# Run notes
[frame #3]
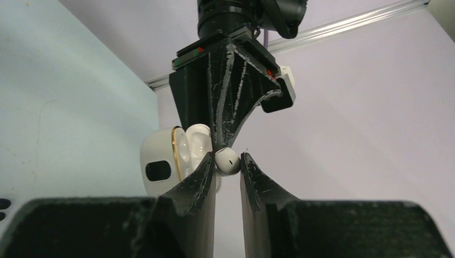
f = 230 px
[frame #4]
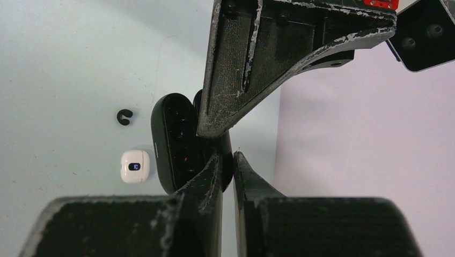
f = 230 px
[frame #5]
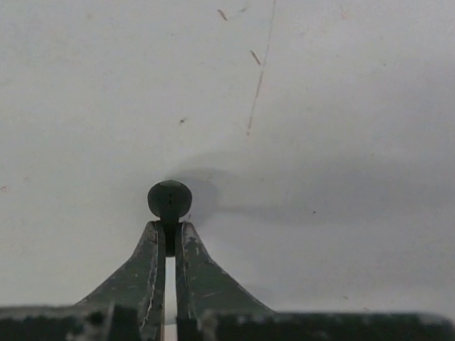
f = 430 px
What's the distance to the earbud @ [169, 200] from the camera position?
0.152 m
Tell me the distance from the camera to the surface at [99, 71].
0.142 m
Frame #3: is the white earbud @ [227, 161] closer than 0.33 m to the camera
Yes
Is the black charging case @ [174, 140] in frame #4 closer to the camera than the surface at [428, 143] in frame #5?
Yes
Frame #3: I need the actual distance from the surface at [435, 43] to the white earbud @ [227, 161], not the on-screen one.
0.833 m
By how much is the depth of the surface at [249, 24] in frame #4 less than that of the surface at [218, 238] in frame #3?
0.482 m
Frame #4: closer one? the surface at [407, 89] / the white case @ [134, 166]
The white case @ [134, 166]
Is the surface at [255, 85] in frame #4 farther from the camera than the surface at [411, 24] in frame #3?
No
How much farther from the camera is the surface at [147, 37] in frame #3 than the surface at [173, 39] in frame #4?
0.212 m
